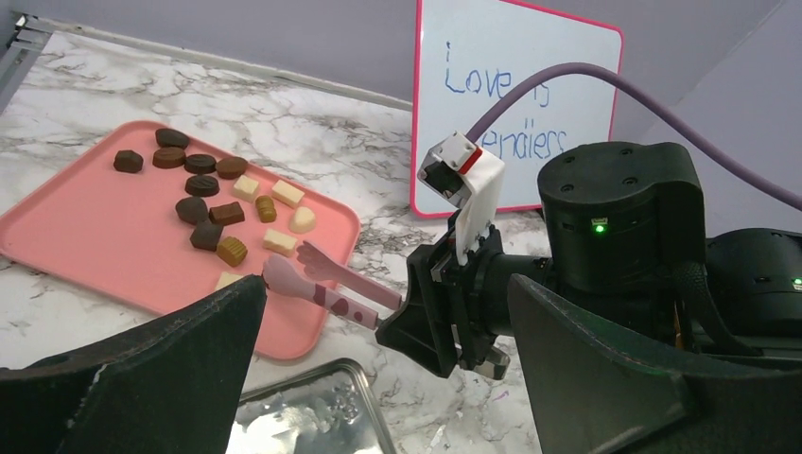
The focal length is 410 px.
Stitching this image onto the left end of a panorama, would the chocolate at x=201, y=186 sit nearer the stitch line than the far edge?
Answer: No
For someone facing the lens head-on, which arm, left or right, could reach the chocolate at x=201, y=186 without crossing their body?
Answer: Right
